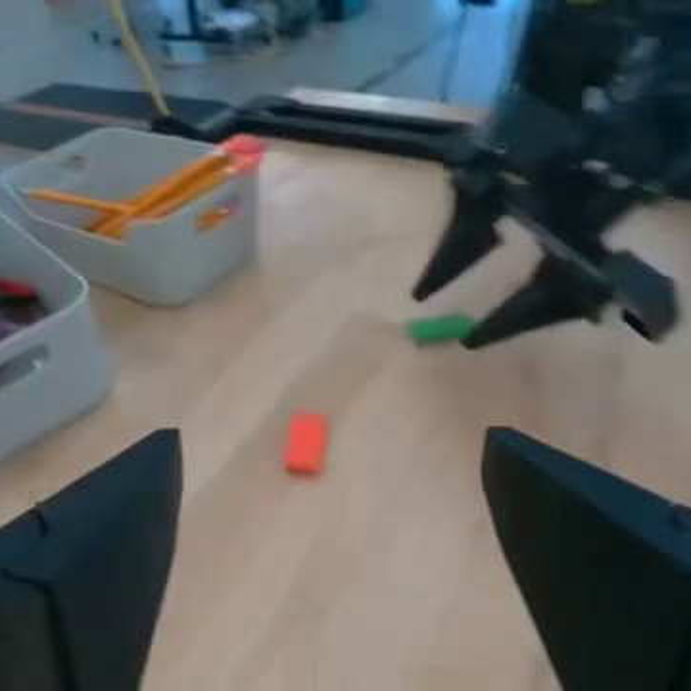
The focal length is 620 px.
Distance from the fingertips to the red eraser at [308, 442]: 10 inches.
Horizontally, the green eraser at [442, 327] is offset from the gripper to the right.
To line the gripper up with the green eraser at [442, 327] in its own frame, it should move 4 inches right and 3 inches down.
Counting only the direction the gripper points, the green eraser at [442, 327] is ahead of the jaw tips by 13 inches.
